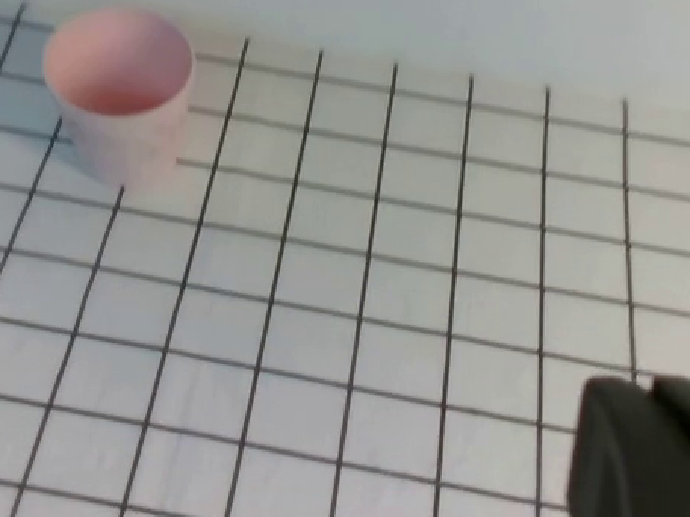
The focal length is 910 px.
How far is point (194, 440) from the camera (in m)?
0.445
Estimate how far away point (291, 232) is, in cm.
50.7
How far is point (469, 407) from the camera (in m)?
0.463
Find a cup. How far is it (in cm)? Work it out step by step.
Position in the image: (120, 65)
Edge pixels: (102, 180), (127, 10)
Span in the image = sqrt((127 - 102)^2 + (180 - 10)^2) = 172 px
Actual span ≈ 9.5 cm
Depth = focal length * actual span / span in the image = 910 * 9.5 / 172 = 50.3 cm
